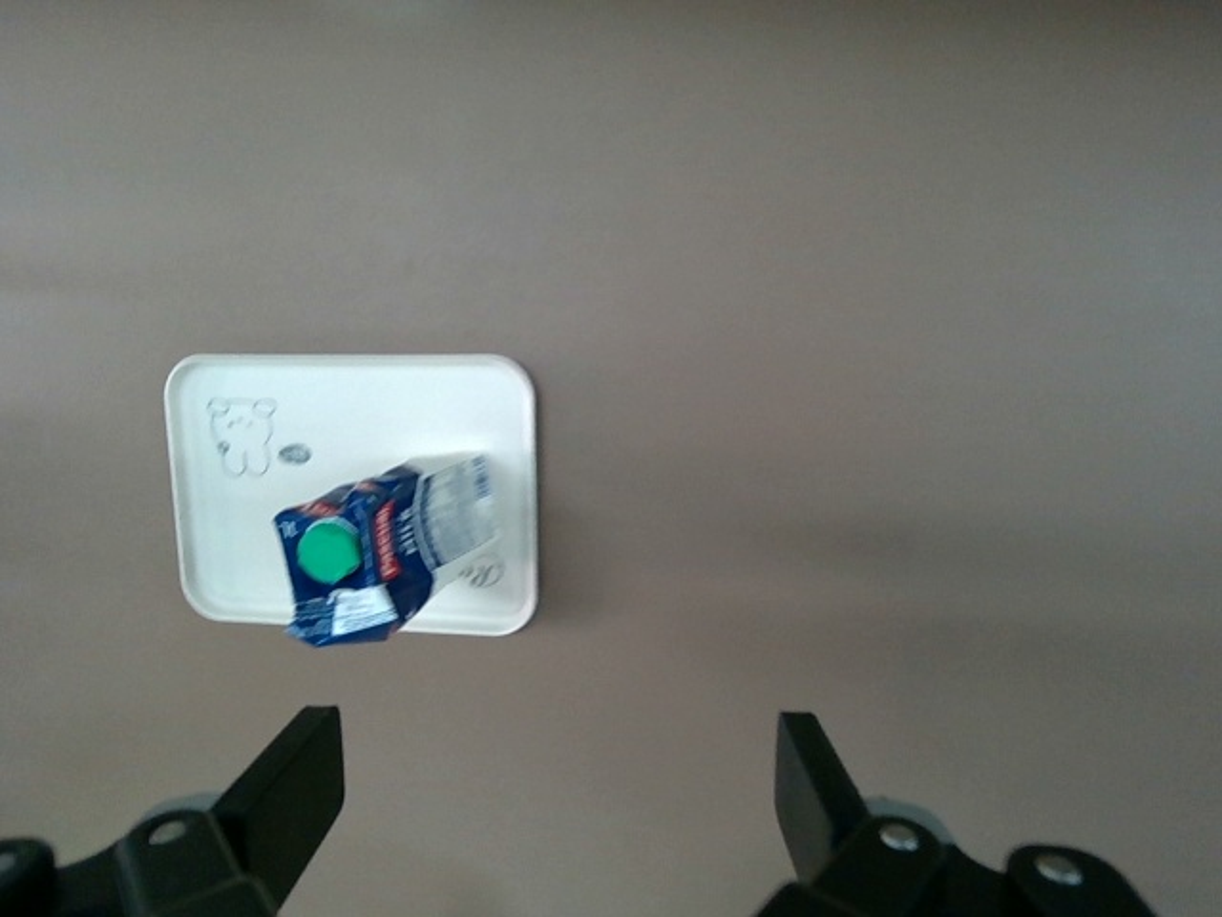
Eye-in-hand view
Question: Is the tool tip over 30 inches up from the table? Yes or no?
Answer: no

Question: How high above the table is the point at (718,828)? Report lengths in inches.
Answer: 0.0

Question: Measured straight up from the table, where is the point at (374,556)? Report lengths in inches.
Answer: 7.4

